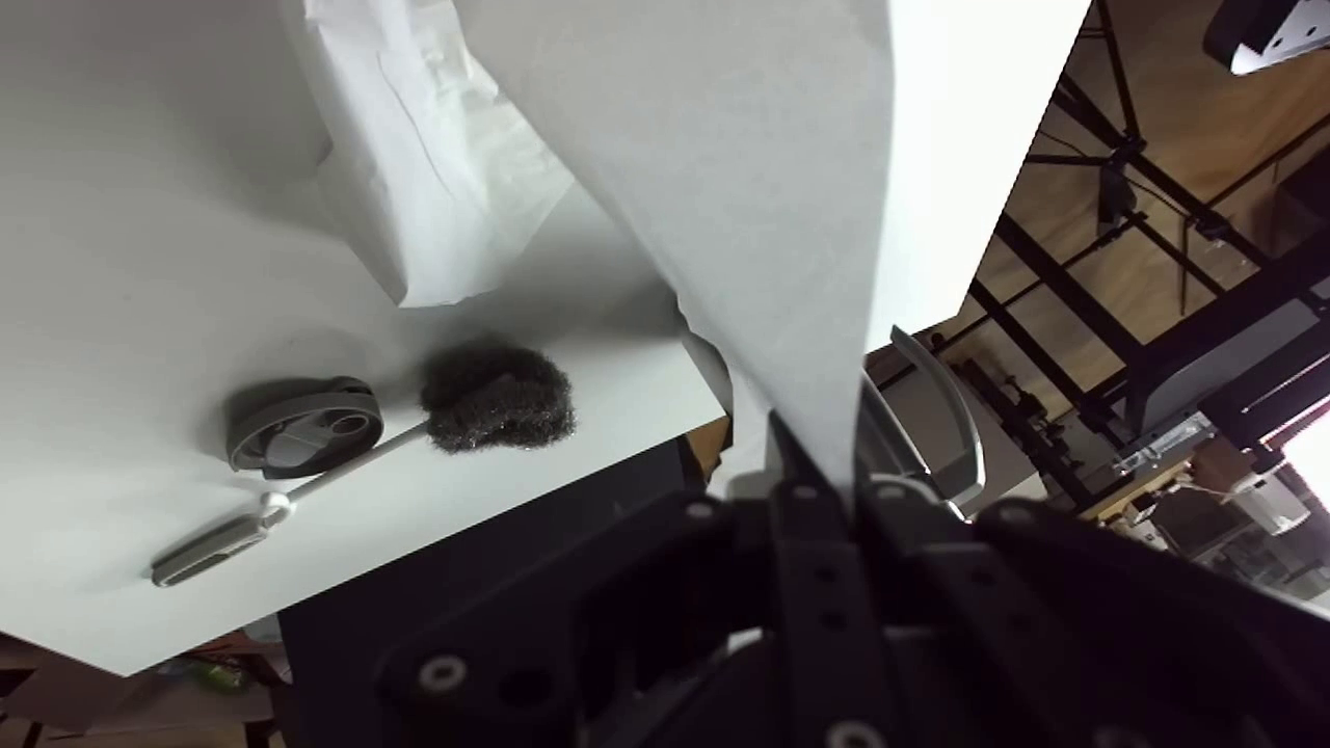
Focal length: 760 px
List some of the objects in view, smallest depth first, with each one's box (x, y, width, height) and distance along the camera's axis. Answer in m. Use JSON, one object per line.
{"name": "gray plastic ring", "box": [227, 377, 156, 103], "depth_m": 0.465}
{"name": "dark bristle brush", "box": [152, 341, 423, 246], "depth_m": 0.475}
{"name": "black metal frame", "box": [933, 0, 397, 507], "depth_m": 1.323}

